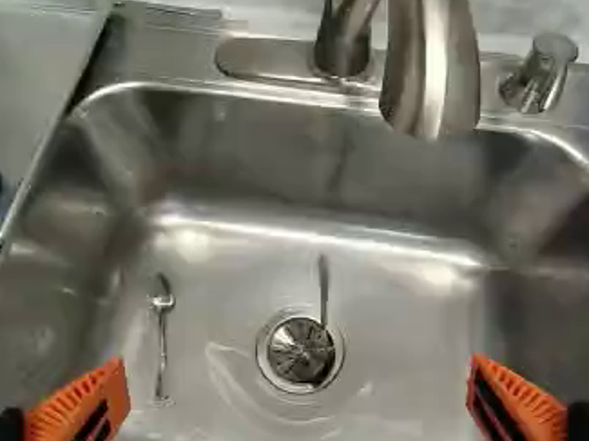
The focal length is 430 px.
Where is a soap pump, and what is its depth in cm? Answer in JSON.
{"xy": [539, 75], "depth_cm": 41.0}
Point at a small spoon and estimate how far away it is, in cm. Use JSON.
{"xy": [162, 331], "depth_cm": 56.3}
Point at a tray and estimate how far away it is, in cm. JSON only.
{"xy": [22, 24], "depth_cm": 48.1}
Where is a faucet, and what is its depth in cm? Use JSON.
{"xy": [424, 31], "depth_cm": 20.7}
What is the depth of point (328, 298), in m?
0.592
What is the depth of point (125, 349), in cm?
54.7
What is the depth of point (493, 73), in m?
0.461
